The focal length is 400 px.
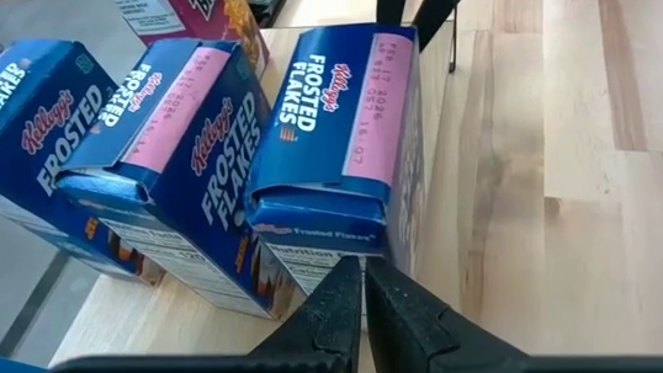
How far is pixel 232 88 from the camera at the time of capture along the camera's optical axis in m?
0.15

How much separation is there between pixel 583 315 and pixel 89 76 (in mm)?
282

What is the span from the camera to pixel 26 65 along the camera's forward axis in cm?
16.6

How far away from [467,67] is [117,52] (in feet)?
7.56

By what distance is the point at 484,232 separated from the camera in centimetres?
26.0

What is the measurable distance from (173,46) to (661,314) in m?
0.27

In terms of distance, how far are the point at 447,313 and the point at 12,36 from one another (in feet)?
11.08

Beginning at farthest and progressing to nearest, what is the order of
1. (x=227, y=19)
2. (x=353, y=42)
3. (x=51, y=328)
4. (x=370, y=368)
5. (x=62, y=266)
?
(x=62, y=266) > (x=51, y=328) > (x=227, y=19) > (x=370, y=368) > (x=353, y=42)

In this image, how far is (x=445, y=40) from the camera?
307 mm

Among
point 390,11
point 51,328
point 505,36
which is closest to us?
point 390,11

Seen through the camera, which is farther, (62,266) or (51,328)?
(62,266)

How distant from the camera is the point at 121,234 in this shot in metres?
0.15

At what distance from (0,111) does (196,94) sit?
3.35 inches

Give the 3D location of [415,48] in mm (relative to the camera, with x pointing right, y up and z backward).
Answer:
(26, 43, -125)

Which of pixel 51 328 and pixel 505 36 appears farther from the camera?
pixel 51 328

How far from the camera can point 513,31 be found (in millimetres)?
362

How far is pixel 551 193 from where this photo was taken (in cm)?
26.5

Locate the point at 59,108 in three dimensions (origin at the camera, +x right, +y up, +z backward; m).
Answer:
(-0.118, 0.034, -0.172)

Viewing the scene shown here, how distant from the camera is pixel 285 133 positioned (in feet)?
0.36

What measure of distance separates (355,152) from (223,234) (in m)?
0.07

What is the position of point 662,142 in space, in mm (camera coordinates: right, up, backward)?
(222, 30, -269)

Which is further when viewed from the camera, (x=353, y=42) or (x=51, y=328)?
(x=51, y=328)

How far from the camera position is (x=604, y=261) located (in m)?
0.23
